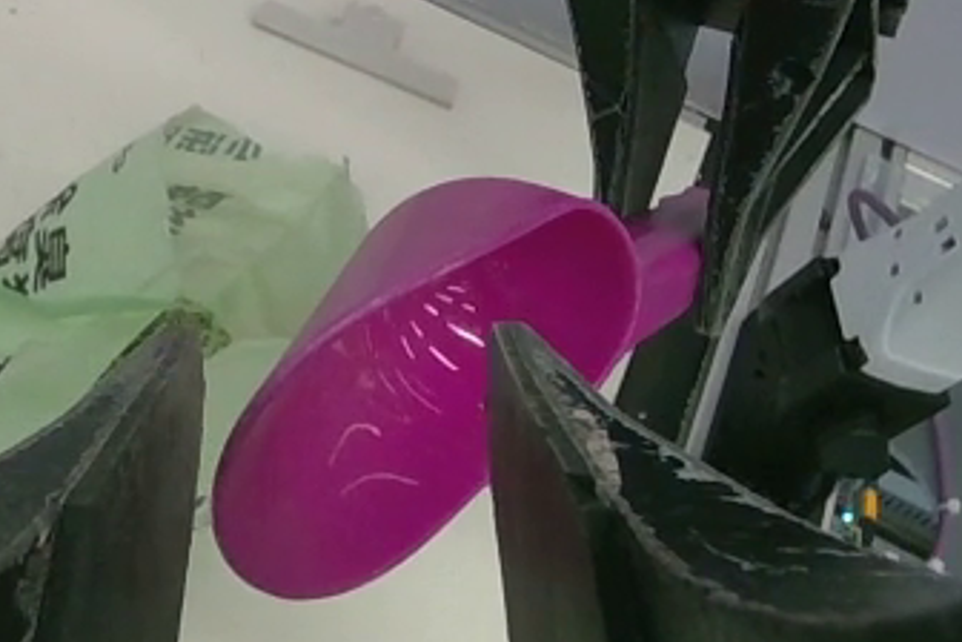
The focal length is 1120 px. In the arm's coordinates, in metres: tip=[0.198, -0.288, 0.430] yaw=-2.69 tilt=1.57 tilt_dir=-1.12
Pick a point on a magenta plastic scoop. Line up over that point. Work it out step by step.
Magenta plastic scoop: pixel (359, 448)
Spot straight below the gripper: (301, 466)
Gap right in the picture ≈ 0.012 m
Gap up in the picture ≈ 0.010 m
Picture right, in the arm's axes = (cos(yaw), sin(yaw)) = (cos(-2.69), sin(-2.69)) = (-0.900, -0.436)
Picture up, in the arm's axes = (-sin(yaw), cos(yaw)) = (0.436, -0.900)
Move = gap right × picture right + gap up × picture up = 0.012 × (-0.900, -0.436) + 0.010 × (0.436, -0.900) = (-0.006, -0.014) m
New position = tip + move = (0.198, -0.288) + (-0.006, -0.014) = (0.192, -0.302) m
Length of the move = √((-0.006)² + (-0.014)²) = 0.015 m
Lined up to begin with (within 0.02 m)? 0.015 < 0.02, so yes
